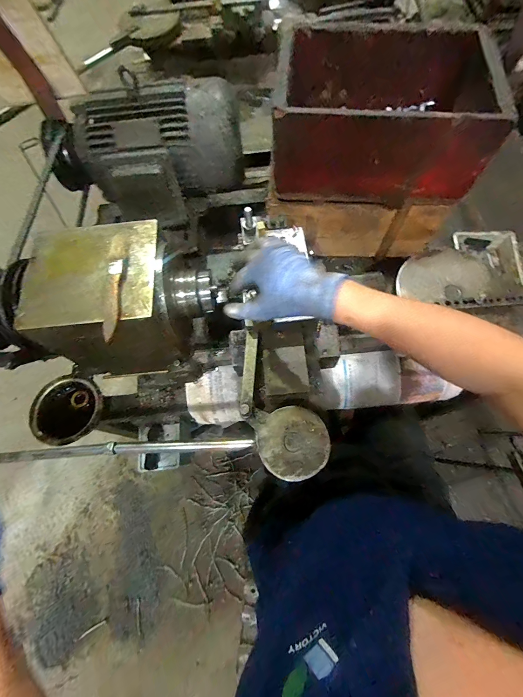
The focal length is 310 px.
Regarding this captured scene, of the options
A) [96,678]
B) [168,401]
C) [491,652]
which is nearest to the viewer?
[491,652]

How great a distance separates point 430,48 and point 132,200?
0.610m

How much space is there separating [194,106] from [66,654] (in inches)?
65.58

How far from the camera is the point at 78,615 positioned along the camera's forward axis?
112.7 centimetres

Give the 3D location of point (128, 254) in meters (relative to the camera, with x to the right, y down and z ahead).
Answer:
(-0.176, -0.124, 0.409)

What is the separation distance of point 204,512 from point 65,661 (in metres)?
0.638

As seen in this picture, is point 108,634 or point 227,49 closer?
point 227,49

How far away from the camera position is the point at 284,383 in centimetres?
47.8

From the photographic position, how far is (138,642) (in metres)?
1.066

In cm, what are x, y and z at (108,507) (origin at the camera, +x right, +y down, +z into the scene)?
(-62.0, 64.7, 125.4)

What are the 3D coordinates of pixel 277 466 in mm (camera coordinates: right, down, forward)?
(22, 162, 424)

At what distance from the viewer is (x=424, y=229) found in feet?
2.119

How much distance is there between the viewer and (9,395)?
139.4 cm

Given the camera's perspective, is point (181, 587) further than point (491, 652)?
Yes

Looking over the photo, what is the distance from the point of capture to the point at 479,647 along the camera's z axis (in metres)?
0.165

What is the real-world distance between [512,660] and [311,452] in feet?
0.917

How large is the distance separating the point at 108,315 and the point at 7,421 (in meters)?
1.393

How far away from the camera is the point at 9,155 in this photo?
1.305 m

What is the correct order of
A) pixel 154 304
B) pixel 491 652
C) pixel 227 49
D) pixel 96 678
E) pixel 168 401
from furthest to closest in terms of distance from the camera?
pixel 96 678 > pixel 227 49 > pixel 168 401 > pixel 154 304 > pixel 491 652

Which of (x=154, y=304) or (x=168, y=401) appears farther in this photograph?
(x=168, y=401)

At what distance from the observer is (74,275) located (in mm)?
405

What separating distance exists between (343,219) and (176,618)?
1382mm

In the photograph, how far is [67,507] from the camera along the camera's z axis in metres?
1.347
